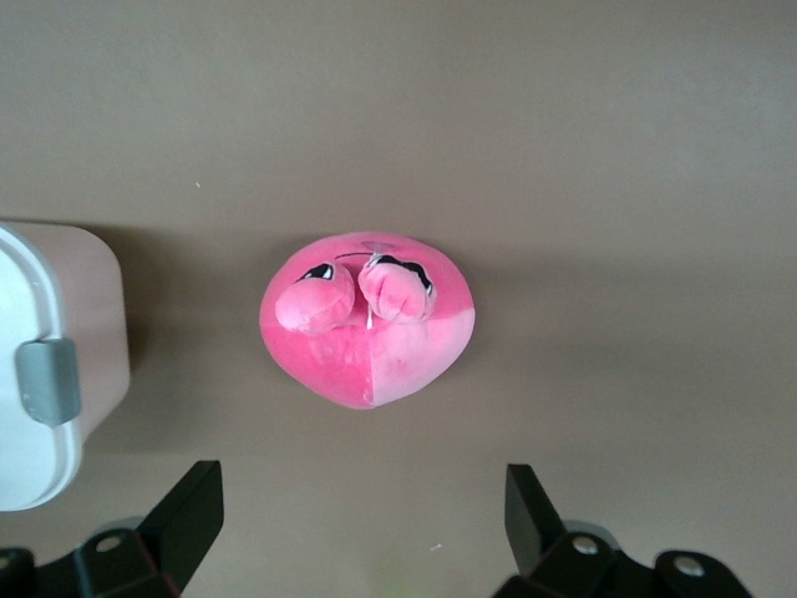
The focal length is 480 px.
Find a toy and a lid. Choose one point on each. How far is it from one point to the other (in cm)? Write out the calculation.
Toy: at (366, 314), depth ≈ 35.2 cm
Lid: at (40, 391), depth ≈ 35.1 cm
Difference in the image plane ≈ 24.7 cm
Depth difference = 35.2 - 35.1 = 0.1 cm
Distance = sqrt(difference in the image plane^2 + depth difference^2) = sqrt(24.7^2 + 0.1^2) = 24.7 cm
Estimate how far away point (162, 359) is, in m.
0.516
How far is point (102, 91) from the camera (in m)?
0.440
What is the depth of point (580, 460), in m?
0.558
